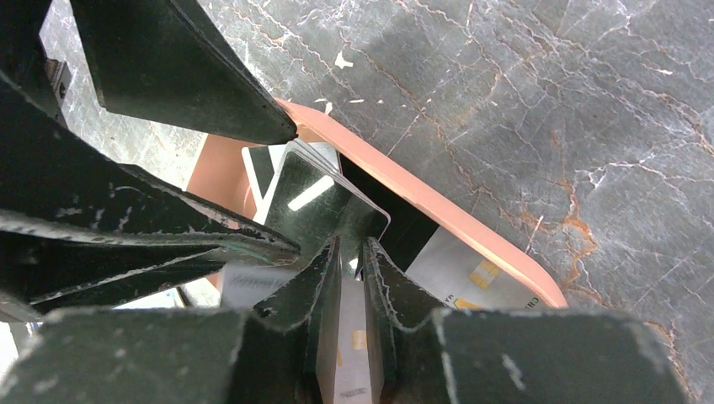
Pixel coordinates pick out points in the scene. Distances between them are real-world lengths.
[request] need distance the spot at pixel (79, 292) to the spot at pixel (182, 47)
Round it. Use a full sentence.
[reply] As the crow flies, the spot at pixel (79, 292) to the spot at pixel (182, 47) is 0.08 m.
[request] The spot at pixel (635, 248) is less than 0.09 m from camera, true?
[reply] no
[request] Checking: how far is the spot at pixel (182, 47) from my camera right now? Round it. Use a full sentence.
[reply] The range from the camera to the spot at pixel (182, 47) is 0.12 m.
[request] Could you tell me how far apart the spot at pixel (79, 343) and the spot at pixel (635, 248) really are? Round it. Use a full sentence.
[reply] Taking depth into account, the spot at pixel (79, 343) and the spot at pixel (635, 248) are 0.17 m apart.
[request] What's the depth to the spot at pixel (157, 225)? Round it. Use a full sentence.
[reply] The z-distance from the camera to the spot at pixel (157, 225) is 0.09 m.
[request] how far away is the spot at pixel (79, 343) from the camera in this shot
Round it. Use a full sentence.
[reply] The camera sees the spot at pixel (79, 343) at a depth of 0.03 m.
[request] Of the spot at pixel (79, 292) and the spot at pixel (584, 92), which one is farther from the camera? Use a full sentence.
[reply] Of the spot at pixel (584, 92) and the spot at pixel (79, 292), the camera is farther from the spot at pixel (584, 92).
